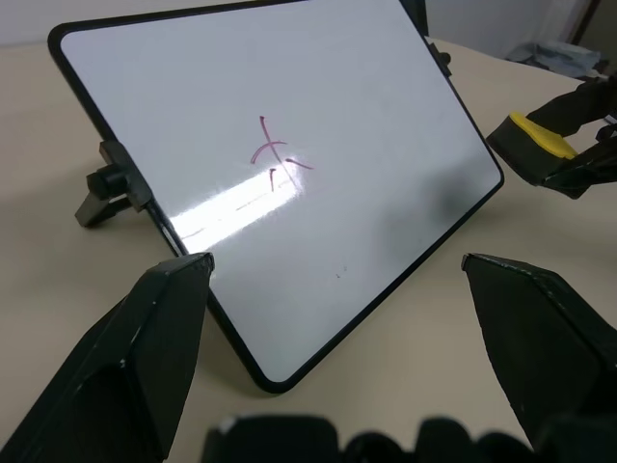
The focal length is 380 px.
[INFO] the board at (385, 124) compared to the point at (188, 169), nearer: the point at (188, 169)
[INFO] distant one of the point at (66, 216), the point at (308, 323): the point at (66, 216)
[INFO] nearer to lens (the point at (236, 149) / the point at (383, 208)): the point at (236, 149)
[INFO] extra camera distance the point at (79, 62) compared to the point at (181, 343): 8.3cm
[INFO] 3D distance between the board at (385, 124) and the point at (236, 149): 11.5cm
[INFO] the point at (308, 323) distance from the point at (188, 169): 9.5cm
